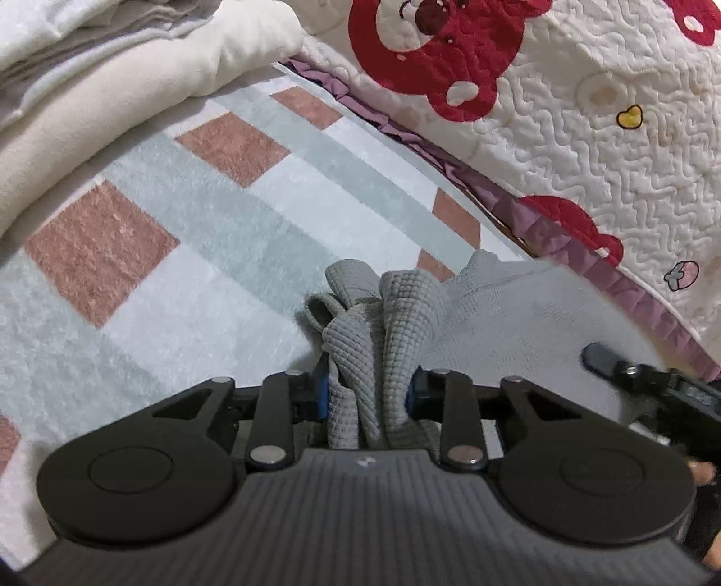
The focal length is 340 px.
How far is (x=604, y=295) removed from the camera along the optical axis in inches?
17.38

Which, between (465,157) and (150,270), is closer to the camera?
(150,270)

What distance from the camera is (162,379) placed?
12.2cm

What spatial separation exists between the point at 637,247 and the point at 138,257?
572mm

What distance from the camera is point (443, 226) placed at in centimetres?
32.8

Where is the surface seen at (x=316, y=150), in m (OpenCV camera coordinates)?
(-0.043, -0.113, 0.281)

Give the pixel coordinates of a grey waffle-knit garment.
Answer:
(379, 325)

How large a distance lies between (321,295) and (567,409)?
13.2 cm

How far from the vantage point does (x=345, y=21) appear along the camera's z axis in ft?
1.078

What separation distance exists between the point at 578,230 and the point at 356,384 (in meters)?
0.425

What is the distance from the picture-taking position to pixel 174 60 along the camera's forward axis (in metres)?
0.159

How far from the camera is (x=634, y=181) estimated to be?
32.9 centimetres

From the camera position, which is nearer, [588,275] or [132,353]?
[132,353]

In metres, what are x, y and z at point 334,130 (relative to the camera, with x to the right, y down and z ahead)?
(-0.031, -0.150, 0.319)

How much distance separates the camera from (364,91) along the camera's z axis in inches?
14.97

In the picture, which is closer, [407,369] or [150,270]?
[407,369]

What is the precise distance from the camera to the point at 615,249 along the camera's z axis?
39.4 centimetres

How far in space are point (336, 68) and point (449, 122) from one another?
6.28 inches
